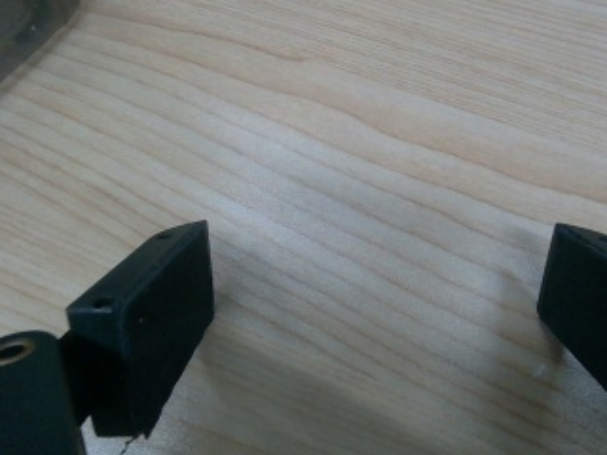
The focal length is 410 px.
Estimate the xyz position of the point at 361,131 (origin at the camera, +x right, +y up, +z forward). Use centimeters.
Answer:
(1.8, 2.9, 12.6)

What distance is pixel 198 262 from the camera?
8.6cm

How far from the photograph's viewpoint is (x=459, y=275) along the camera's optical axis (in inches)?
4.03

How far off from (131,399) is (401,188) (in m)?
0.083

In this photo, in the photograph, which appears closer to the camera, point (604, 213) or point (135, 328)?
point (135, 328)

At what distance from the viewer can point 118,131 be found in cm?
13.3

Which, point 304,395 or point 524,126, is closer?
point 304,395

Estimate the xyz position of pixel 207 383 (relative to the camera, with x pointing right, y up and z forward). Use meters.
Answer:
(-0.022, -0.036, 0.095)

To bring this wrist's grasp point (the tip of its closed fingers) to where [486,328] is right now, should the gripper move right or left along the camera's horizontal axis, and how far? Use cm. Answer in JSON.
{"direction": "right", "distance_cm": 2.6}

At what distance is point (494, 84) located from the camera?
0.431 ft

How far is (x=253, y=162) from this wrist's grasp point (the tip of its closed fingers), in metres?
0.043

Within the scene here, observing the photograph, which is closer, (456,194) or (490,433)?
(490,433)

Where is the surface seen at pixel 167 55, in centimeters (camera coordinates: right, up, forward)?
(-4.7, 6.0, 14.8)

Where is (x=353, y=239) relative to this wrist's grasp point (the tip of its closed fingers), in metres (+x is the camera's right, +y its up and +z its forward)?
(-0.004, 0.003, -0.002)

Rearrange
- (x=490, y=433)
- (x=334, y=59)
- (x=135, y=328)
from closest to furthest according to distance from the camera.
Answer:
(x=135, y=328)
(x=490, y=433)
(x=334, y=59)

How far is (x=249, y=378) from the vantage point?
9.5 centimetres

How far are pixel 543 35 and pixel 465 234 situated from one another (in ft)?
0.293

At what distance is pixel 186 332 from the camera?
8.1 cm

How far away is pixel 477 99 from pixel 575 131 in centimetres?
3.1

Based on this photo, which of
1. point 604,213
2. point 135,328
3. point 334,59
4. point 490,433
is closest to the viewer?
point 135,328

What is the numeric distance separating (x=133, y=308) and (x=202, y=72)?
0.103 metres

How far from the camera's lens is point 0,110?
0.140 metres

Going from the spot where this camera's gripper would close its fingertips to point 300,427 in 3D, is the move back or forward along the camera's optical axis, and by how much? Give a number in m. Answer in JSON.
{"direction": "back", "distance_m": 0.022}

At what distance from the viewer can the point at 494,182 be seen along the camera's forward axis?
114mm

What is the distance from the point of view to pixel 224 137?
0.129 metres

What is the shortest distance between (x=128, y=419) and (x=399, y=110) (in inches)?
4.27

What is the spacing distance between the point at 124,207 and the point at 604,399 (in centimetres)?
12.9
